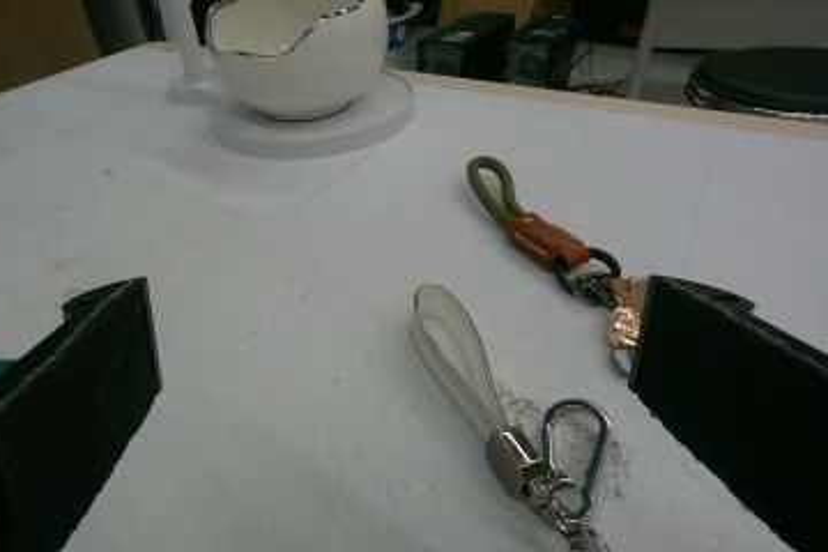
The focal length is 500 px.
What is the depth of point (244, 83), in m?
0.349
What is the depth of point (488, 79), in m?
1.689
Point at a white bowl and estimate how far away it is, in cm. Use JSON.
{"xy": [297, 49], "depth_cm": 32.1}
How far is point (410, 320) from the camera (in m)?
0.224
